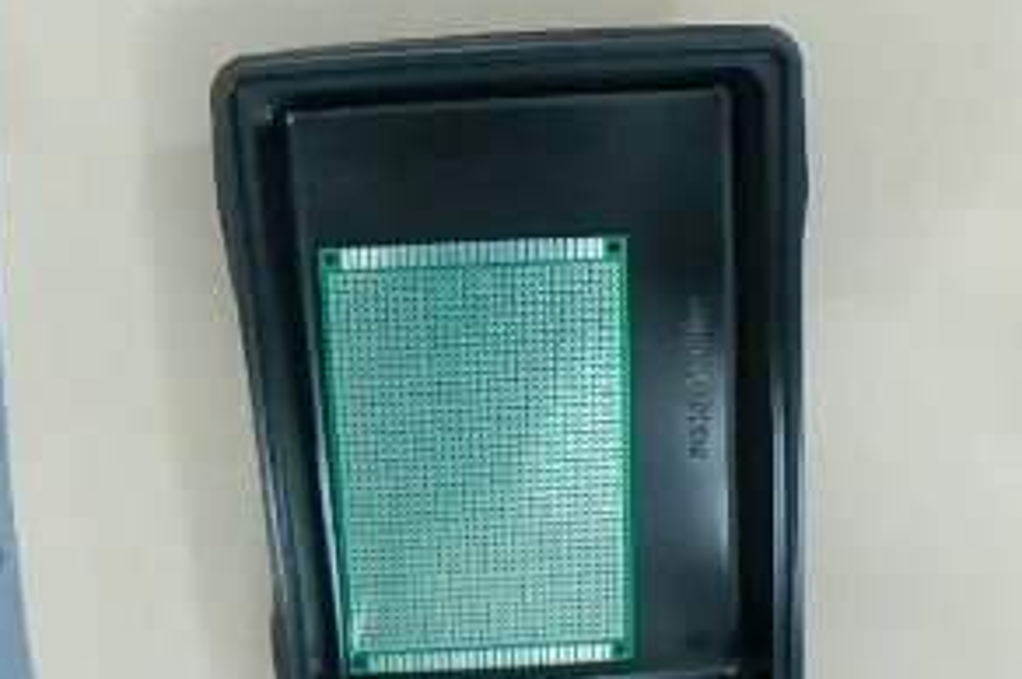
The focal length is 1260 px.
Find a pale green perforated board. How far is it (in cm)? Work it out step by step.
Pixel: (477, 358)
Edge pixels: (472, 242), (490, 665)
Apparent span = √((490 − 472)² + (665 − 242)²) = 423 px
Physical span ≈ 11.7 cm
Distance from the camera = focal length × physical span / apparent span = 1260 × 11.7 / 423 = 34.9 cm
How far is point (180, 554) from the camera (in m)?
0.338
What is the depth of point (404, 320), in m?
0.322
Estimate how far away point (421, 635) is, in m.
0.343
